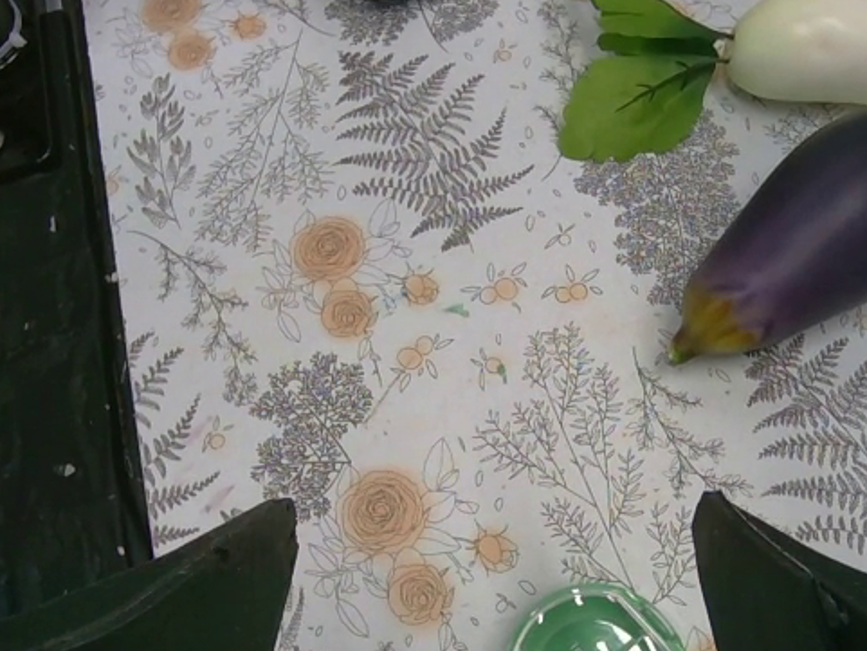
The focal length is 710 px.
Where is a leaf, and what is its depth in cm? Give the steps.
Pixel: (635, 105)
Edge pixels: (565, 109), (702, 109)
Span in pixels = 702 - 565 = 137 px
Actual span: about 7.5 cm
Depth = focal length * actual span / span in pixels = 710 * 7.5 / 137 = 38.9 cm
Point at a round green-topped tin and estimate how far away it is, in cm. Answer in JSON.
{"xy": [599, 633], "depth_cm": 29.3}
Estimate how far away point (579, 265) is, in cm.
36.4
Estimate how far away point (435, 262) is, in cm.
36.9
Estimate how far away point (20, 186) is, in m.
0.405
